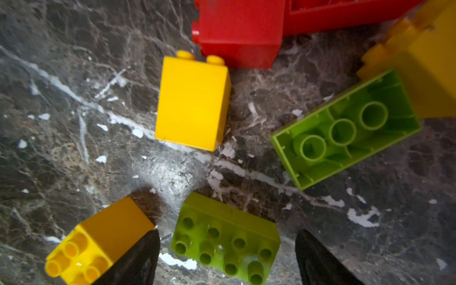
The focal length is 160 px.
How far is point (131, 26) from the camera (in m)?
0.11
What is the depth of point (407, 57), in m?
0.07
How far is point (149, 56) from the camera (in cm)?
10.9
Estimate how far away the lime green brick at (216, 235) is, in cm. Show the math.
True size ≈ 6.1 cm
Edge pixels: (177, 220), (275, 258)
Size in the image = √((275 − 177)² + (258 − 220)²) = 105 px
Distance from the camera = focal length × true size / size in the image = 160 × 6.1 / 105 = 9.3 cm
